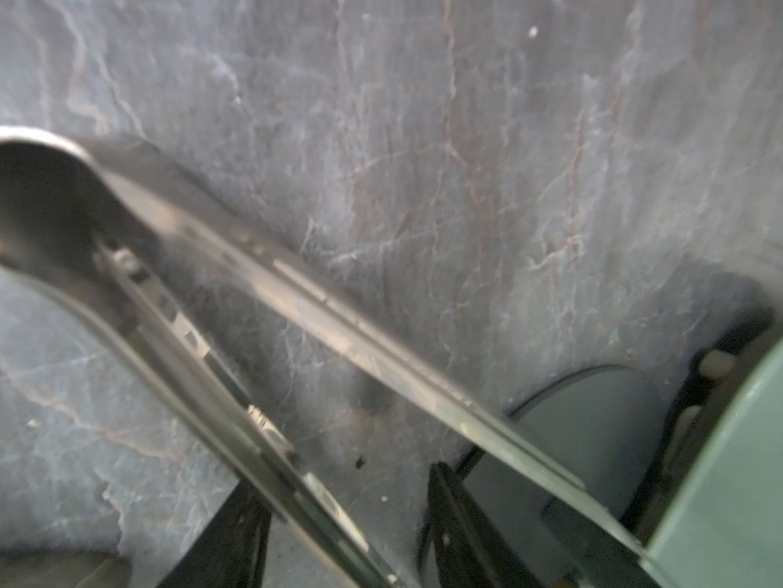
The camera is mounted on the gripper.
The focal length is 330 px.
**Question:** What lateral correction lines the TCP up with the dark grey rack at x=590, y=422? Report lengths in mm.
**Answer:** right by 101 mm

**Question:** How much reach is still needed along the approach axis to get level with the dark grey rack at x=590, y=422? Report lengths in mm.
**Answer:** 39 mm

